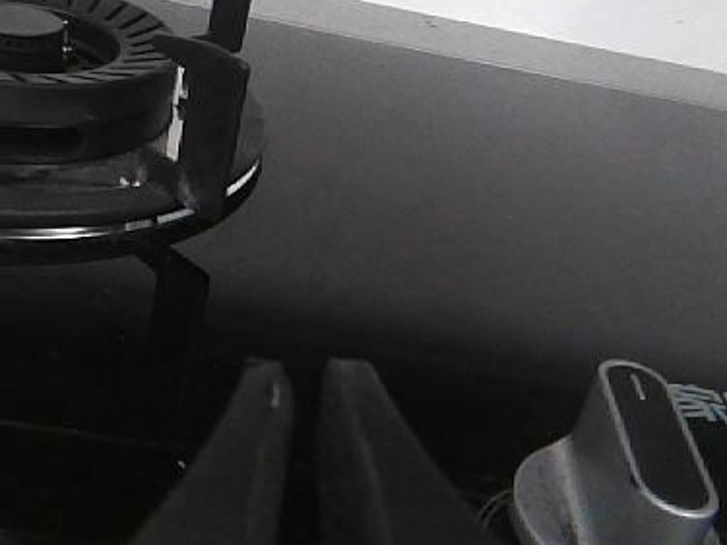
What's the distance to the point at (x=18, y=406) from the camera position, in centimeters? 21.1 centimeters
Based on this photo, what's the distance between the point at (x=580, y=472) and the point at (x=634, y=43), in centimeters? 46.3 centimeters
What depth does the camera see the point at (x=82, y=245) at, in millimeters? 269 millimeters
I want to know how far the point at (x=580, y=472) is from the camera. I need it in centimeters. 20.0 centimeters
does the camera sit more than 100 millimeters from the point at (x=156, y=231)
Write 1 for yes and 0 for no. 1
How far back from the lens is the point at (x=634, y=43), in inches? 23.8 inches
